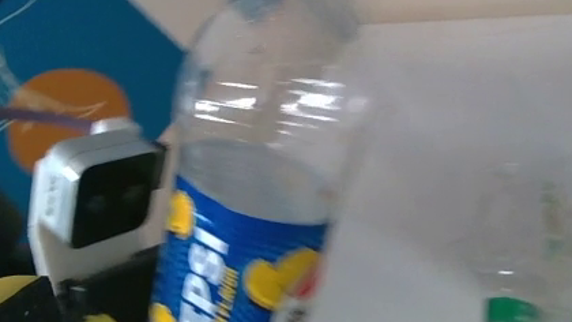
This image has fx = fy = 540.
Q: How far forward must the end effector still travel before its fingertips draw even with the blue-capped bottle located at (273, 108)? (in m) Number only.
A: 0.077
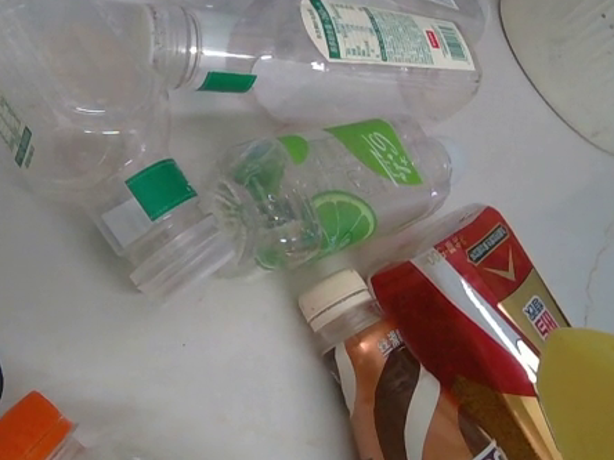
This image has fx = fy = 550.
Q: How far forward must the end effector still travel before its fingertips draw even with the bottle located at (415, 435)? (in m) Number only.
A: 0.073
